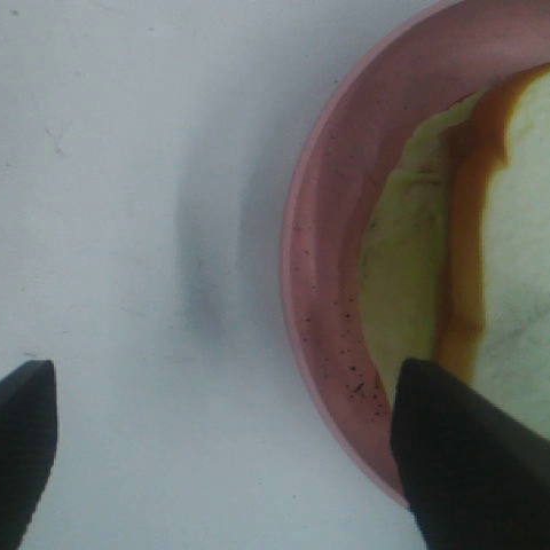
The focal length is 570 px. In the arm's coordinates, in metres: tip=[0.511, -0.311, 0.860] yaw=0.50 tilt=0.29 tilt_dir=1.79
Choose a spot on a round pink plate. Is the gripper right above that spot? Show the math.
Round pink plate: at (320, 264)
Spot straight below the gripper: (198, 303)
Error right in the picture ≈ 0.047 m
Error up in the picture ≈ 0.018 m
Picture right, in the arm's axes = (cos(yaw), sin(yaw)) = (cos(0.50), sin(0.50)) = (0.878, 0.479)
Picture up, in the arm's axes = (-sin(yaw), cos(yaw)) = (-0.479, 0.878)
Move = error right * picture right + error up * picture up = 0.047 * (0.878, 0.479) + 0.018 * (-0.479, 0.878) = (0.033, 0.038) m
Target = tip + move = (0.511, -0.311) + (0.033, 0.038) = (0.544, -0.273) m
Distance to move = sqrt(0.033^2 + 0.038^2) = 0.050 m
Lined up (within 0.02 m)? 0.050 >= 0.02, so no
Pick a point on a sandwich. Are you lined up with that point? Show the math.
Sandwich: at (515, 241)
Spot straight below the gripper: (198, 303)
Error right in the picture ≈ 0.102 m
Error up in the picture ≈ 0.030 m
Picture right, in the arm's axes = (cos(yaw), sin(yaw)) = (cos(0.50), sin(0.50)) = (0.878, 0.479)
Picture up, in the arm's axes = (-sin(yaw), cos(yaw)) = (-0.479, 0.878)
Move = error right * picture right + error up * picture up = 0.102 * (0.878, 0.479) + 0.030 * (-0.479, 0.878) = (0.075, 0.075) m
Target = tip + move = (0.511, -0.311) + (0.075, 0.075) = (0.586, -0.236) m
Distance to move = sqrt(0.075^2 + 0.075^2) = 0.106 m
Lined up (within 0.02 m)? 0.106 >= 0.02, so no
